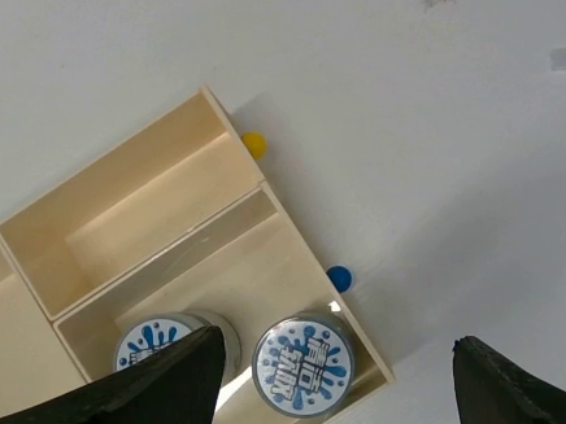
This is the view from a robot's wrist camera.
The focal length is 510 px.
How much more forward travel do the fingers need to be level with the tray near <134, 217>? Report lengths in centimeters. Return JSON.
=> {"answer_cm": 20.6}
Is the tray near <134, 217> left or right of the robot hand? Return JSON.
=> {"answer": "left"}
